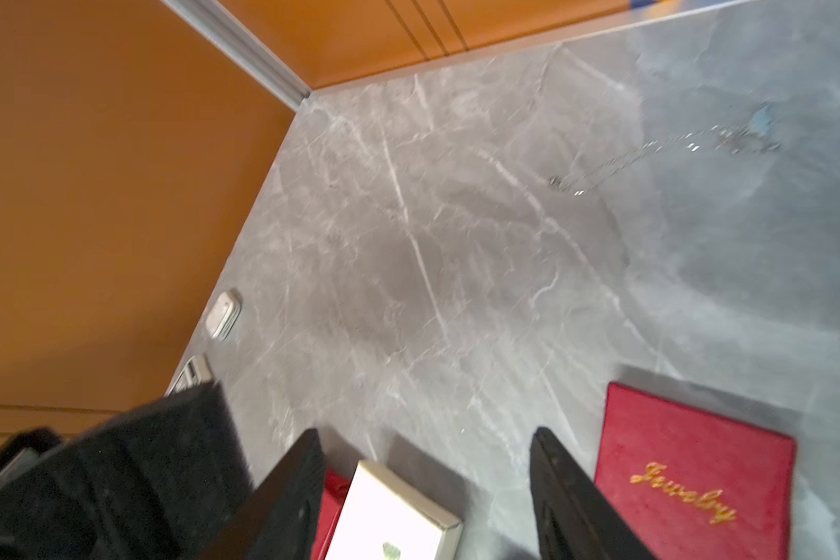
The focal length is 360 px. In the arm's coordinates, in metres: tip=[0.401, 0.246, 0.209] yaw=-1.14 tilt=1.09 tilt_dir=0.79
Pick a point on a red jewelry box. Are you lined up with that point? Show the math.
Red jewelry box: at (692, 471)
Spot straight below the gripper: (592, 457)
Offset right in the image ~ 0.053 m
Offset up in the image ~ -0.007 m
Image right, in the arm's axes = (cos(yaw), sin(yaw)) = (cos(-1.14), sin(-1.14)) = (0.418, -0.909)
Image up, in the arm's axes = (-sin(yaw), cos(yaw)) = (0.909, 0.418)
Move = offset right * image right + offset up * image up = 0.053 * (0.418, -0.909) + (-0.007) * (0.909, 0.418) = (0.016, -0.051) m
Target = tip + move = (0.401, 0.246) + (0.016, -0.051) = (0.417, 0.195) m
Distance to move = sqrt(0.016**2 + (-0.051)**2) = 0.053 m
Lined up (within 0.02 m)? 0.053 >= 0.02, so no
